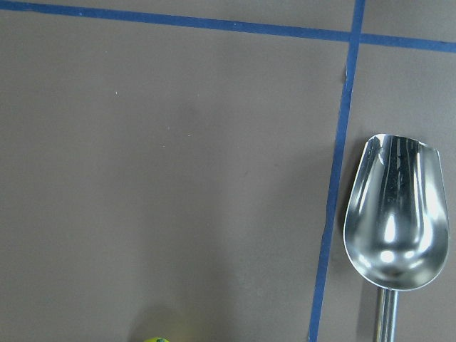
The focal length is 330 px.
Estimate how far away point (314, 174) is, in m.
0.344
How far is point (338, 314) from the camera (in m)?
0.353
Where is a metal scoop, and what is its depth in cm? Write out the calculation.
Pixel: (395, 221)
Edge pixels: (396, 135), (396, 325)
Apparent size = 325 − 135 = 190 px
True size ≈ 20.2 cm
Depth = focal length × true size / apparent size = 330 × 20.2 / 190 = 35.1 cm
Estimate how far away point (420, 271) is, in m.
0.328
